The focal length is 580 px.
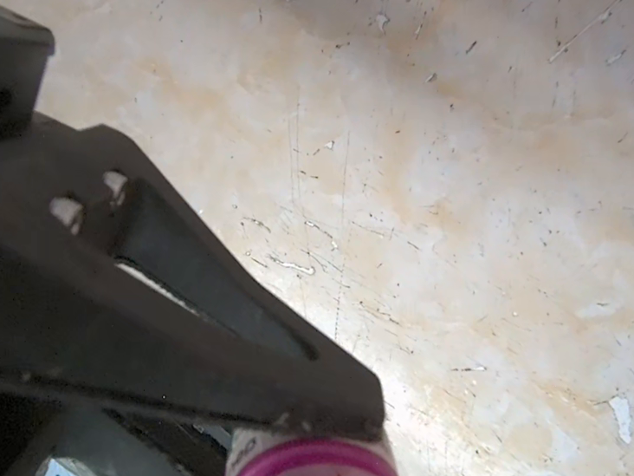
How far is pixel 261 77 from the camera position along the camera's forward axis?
315mm

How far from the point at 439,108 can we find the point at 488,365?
0.397ft

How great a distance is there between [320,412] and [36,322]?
46 mm

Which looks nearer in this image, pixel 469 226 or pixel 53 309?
pixel 53 309

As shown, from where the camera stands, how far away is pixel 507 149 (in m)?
0.28

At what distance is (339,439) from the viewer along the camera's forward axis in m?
0.10

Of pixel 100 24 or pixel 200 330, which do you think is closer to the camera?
pixel 200 330

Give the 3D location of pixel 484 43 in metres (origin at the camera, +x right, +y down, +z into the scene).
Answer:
(0.080, -0.086, 0.281)

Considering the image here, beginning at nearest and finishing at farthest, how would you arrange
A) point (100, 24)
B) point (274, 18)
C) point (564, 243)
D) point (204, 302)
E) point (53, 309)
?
1. point (53, 309)
2. point (204, 302)
3. point (564, 243)
4. point (274, 18)
5. point (100, 24)

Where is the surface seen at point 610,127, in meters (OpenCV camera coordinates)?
(0.133, -0.046, 0.267)

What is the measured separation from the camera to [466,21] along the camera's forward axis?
0.28 metres

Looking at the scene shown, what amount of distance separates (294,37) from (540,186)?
143 mm

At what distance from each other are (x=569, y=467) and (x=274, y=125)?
0.721 ft

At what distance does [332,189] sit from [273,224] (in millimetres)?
38

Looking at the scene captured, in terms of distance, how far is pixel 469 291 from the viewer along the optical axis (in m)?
0.29

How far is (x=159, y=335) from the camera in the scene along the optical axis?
0.274 feet

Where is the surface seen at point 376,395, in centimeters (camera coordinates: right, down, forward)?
(1.1, 2.7, 10.7)

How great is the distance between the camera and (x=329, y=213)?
1.015ft

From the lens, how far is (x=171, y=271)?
0.12 metres

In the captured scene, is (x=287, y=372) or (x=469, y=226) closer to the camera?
(x=287, y=372)

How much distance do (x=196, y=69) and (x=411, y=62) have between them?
0.12 meters

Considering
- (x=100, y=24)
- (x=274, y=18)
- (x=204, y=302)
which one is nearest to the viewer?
(x=204, y=302)

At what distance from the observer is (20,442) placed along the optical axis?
11.2 cm
